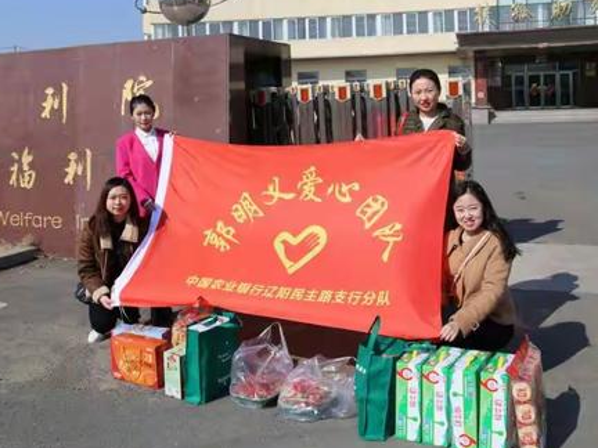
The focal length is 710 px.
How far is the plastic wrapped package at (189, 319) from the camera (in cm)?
390.6
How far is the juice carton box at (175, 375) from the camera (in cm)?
369.9
